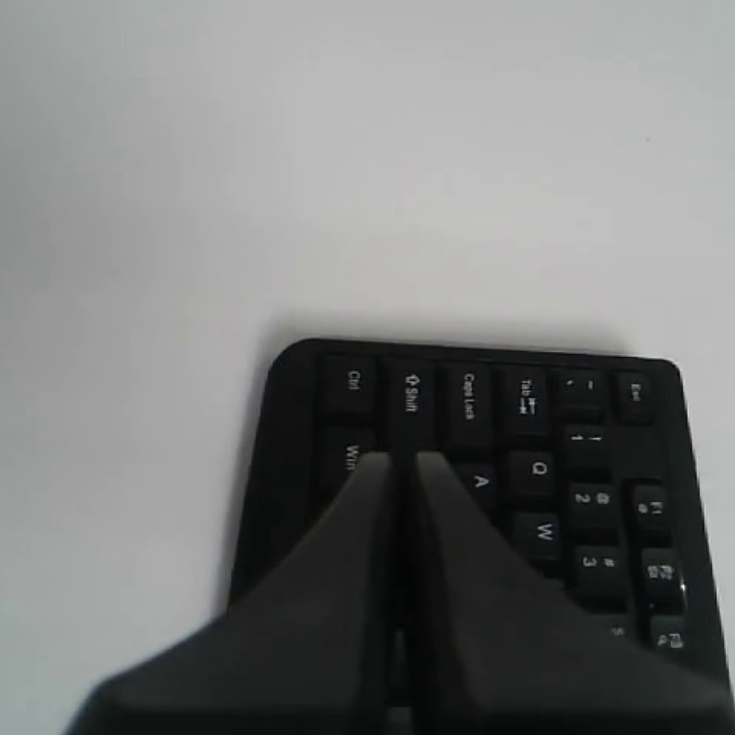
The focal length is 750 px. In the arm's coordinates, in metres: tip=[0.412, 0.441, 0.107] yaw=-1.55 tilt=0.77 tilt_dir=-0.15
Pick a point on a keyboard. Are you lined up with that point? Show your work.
Keyboard: at (568, 444)
Where the gripper would land if lowered vertically: (324, 598)
Gap right in the image: about 0.073 m
Gap up in the image: about 0.046 m
Image right, in the arm's axes = (cos(yaw), sin(yaw)) = (cos(-1.55), sin(-1.55)) = (0.021, -1.000)
Image up, in the arm's axes = (-sin(yaw), cos(yaw)) = (1.000, 0.021)
Move = gap right * image right + gap up * image up = 0.073 * (0.021, -1.000) + 0.046 * (1.000, 0.021) = (0.048, -0.072) m
New position = tip + move = (0.412, 0.441) + (0.048, -0.072) = (0.460, 0.369) m
Length of the move = sqrt(0.048^2 + (-0.072)^2) = 0.087 m
Lined up (within 0.02 m)? 0.087 >= 0.02, so no
